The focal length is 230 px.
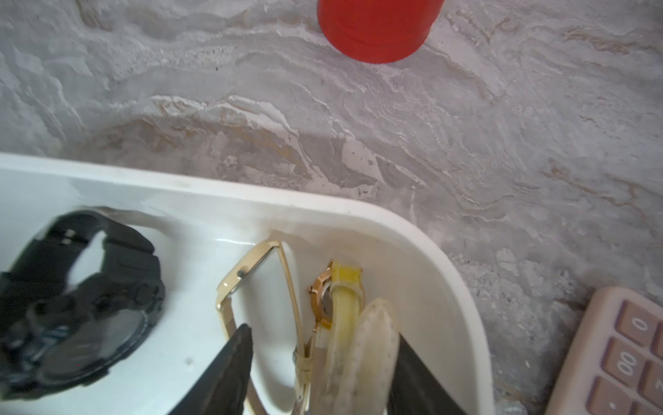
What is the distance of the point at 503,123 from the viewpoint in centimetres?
16.6

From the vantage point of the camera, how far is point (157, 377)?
12.9cm

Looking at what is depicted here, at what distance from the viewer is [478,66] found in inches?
6.92

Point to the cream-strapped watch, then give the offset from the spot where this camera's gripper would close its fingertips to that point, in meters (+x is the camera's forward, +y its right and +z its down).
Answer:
(358, 341), offset (-0.027, 0.011, -0.013)

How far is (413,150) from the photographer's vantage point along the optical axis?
0.16 meters

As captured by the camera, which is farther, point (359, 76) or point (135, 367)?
point (359, 76)

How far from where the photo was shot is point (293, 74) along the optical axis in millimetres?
174

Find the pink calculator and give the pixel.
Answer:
(624, 351)

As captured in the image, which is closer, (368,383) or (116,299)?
(368,383)

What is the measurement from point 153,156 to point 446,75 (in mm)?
219

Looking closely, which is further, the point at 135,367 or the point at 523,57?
the point at 523,57

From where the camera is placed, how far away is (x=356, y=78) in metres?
0.17

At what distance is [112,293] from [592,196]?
11.17 inches

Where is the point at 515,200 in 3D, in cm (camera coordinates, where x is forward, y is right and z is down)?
(15.5, 13.2, -0.3)

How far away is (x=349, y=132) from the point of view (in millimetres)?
164

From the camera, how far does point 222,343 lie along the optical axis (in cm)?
13.2

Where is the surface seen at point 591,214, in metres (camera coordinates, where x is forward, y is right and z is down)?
(0.154, 0.182, 0.006)

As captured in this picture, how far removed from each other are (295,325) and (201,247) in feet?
0.23

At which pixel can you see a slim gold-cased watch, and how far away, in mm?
(250, 261), 124 mm

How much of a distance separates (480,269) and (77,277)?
239mm
